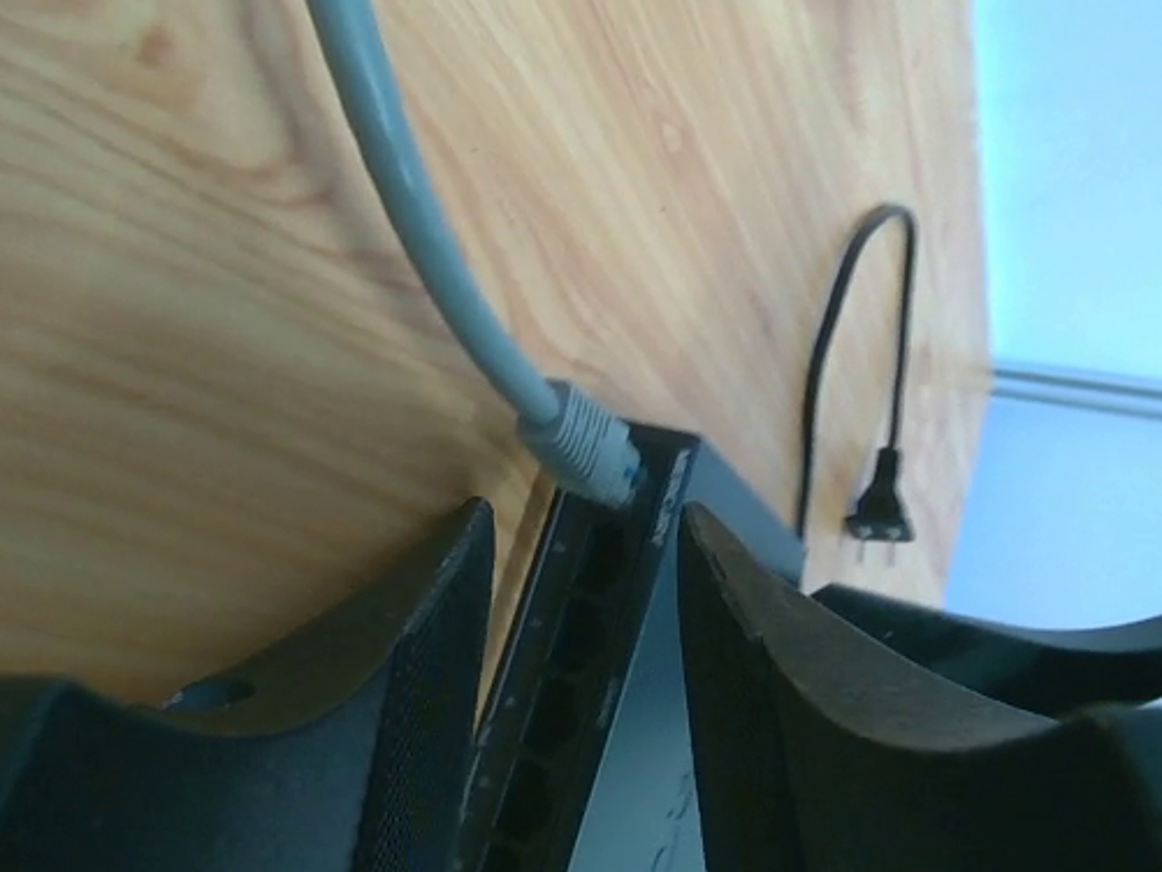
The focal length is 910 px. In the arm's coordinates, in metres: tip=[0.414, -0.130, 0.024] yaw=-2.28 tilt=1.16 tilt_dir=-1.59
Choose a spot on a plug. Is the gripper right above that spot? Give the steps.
Plug: at (877, 520)
Spot straight below the gripper: (497, 516)
Gap right in the image ≈ 0.261 m
Gap up in the image ≈ -0.083 m
Image right, in the arm's axes = (cos(yaw), sin(yaw)) = (cos(-2.28), sin(-2.28)) = (-0.651, -0.759)
Image up, in the arm's axes = (-sin(yaw), cos(yaw)) = (0.759, -0.651)
Move = gap right * image right + gap up * image up = 0.261 * (-0.651, -0.759) + (-0.083) * (0.759, -0.651) = (-0.233, -0.144) m
New position = tip + move = (0.414, -0.130) + (-0.233, -0.144) = (0.181, -0.274) m
Distance to move = sqrt((-0.233)^2 + (-0.144)^2) = 0.274 m
Lined up (within 0.02 m)? 0.274 >= 0.02, so no
